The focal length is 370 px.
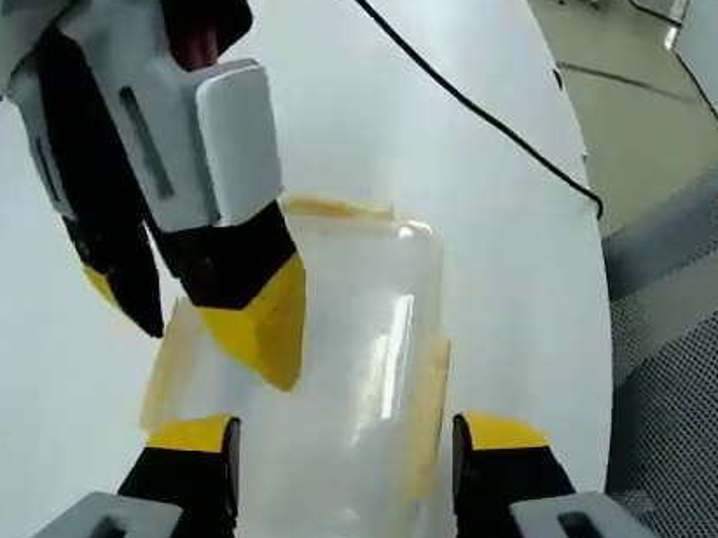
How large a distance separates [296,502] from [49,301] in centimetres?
27.4

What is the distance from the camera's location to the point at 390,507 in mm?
170

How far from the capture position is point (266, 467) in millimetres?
185

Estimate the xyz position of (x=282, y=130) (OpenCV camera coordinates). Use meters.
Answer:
(-0.067, -0.119, 0.300)

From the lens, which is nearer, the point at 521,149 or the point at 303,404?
the point at 303,404

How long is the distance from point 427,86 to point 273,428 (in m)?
0.305

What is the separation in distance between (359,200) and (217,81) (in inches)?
7.93

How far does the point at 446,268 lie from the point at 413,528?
6.22 inches

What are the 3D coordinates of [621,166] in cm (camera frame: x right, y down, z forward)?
(109.5, -40.7, 122.0)

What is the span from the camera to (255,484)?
7.10 inches

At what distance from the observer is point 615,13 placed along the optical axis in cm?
186.0

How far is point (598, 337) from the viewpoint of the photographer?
197 millimetres

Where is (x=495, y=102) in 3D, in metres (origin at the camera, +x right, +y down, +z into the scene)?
(0.123, -0.149, 0.294)

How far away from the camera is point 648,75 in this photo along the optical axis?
1.486 metres

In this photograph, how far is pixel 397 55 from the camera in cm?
33.6

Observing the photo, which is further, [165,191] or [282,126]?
[282,126]

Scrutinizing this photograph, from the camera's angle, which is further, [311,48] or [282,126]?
[311,48]

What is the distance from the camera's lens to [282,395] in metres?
0.203

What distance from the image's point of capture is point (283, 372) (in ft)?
0.375

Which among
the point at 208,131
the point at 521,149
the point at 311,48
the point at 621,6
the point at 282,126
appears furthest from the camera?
the point at 621,6

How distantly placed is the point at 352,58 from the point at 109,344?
13.69 inches

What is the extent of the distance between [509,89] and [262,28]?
32.2cm

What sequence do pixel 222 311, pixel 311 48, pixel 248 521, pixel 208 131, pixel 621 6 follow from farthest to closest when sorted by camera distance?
pixel 621 6
pixel 311 48
pixel 248 521
pixel 222 311
pixel 208 131
